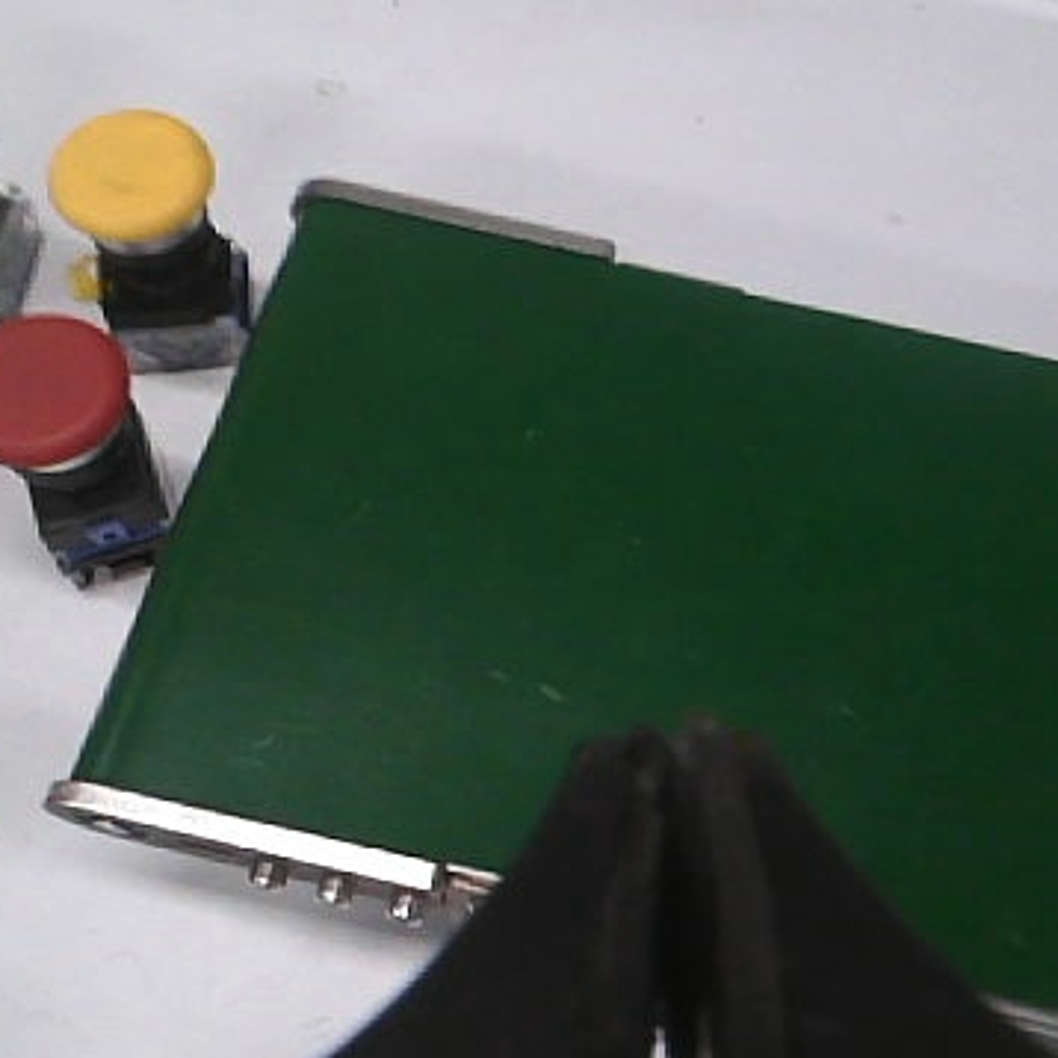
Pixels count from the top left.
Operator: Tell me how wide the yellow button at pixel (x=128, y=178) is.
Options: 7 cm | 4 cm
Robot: 4 cm
